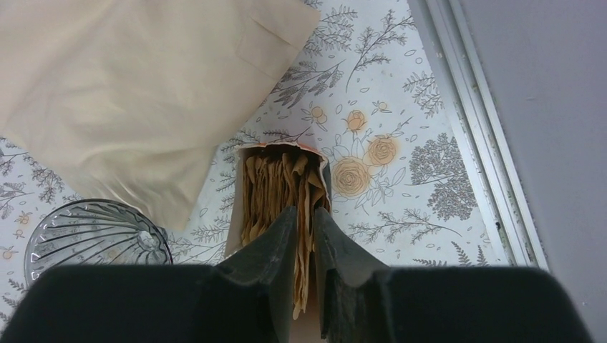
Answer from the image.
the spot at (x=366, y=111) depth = 30.1 centimetres
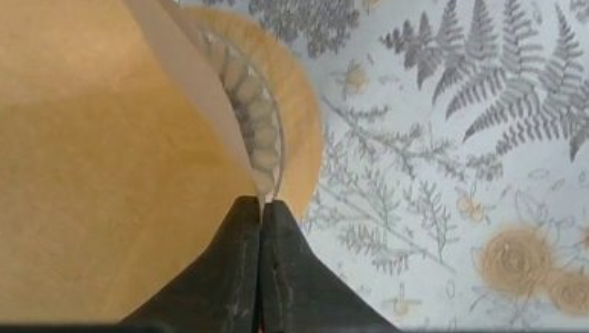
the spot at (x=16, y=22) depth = 14.1 centimetres
